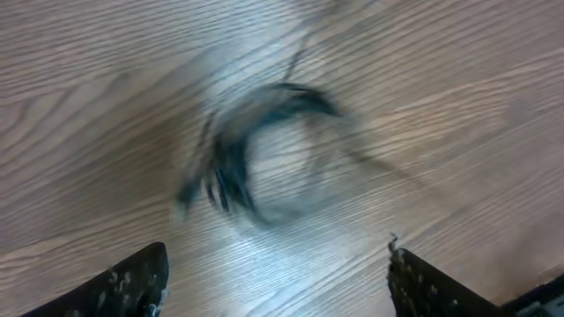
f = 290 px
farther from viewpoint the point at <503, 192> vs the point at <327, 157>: The point at <503, 192>.
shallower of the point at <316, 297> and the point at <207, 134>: The point at <207, 134>.
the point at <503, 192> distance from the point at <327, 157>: 27.8 centimetres.
